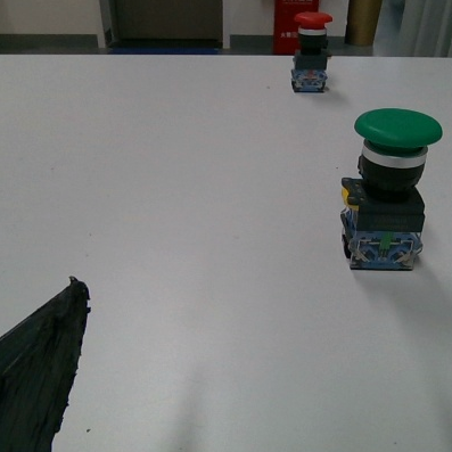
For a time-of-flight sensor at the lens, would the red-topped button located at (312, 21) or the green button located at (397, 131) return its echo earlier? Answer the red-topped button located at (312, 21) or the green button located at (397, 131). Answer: the green button
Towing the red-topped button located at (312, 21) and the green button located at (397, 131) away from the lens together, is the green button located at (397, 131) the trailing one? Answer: yes
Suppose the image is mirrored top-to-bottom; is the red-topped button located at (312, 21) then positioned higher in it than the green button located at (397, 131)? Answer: no
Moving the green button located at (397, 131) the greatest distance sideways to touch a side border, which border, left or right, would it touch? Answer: left
